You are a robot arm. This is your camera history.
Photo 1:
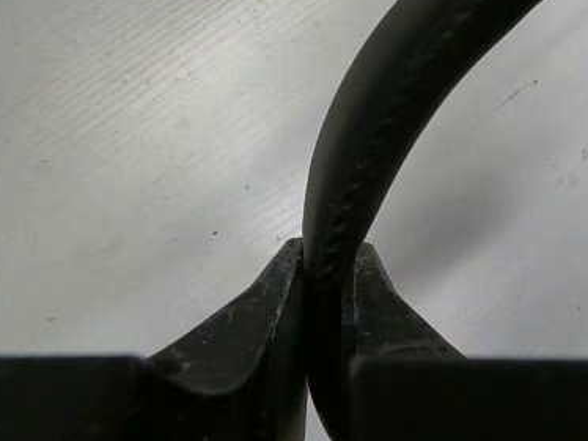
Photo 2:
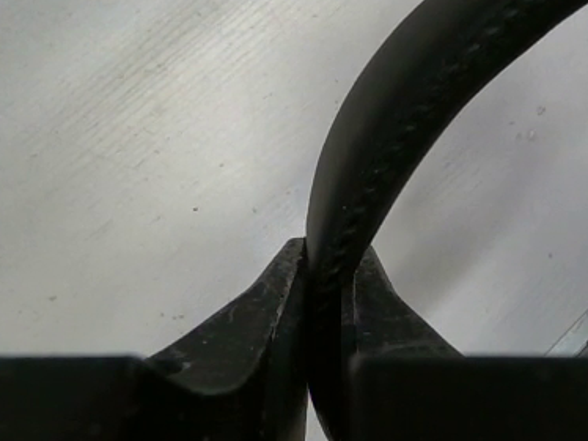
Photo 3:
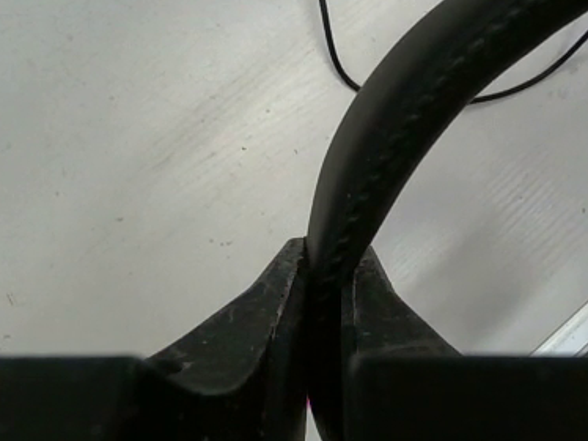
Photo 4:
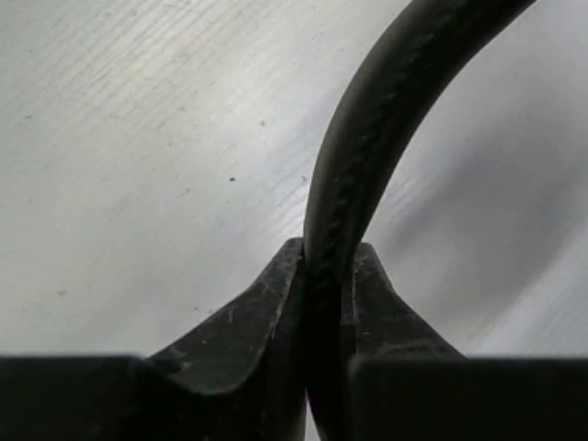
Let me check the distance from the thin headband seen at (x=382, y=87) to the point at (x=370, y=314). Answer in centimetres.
3.9 centimeters
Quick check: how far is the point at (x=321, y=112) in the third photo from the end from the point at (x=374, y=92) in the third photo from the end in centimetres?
20.1 centimeters
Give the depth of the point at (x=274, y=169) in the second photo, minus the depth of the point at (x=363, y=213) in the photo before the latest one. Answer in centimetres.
19.5 centimeters
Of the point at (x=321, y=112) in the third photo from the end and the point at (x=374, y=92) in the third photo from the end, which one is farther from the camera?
the point at (x=321, y=112) in the third photo from the end
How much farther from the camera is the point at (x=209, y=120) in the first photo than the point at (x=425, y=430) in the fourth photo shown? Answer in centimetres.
23.7 centimeters
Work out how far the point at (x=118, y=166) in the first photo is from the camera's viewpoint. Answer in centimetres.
26.3 centimeters
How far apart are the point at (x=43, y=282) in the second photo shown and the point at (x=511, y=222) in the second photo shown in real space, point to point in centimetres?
23.6 centimeters
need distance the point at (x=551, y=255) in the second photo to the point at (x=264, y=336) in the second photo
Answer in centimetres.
28.8 centimeters
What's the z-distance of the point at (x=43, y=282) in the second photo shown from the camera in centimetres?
28.9 centimeters
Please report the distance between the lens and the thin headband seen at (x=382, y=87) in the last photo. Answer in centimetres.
10.5 centimeters
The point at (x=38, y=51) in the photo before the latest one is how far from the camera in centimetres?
33.2 centimeters
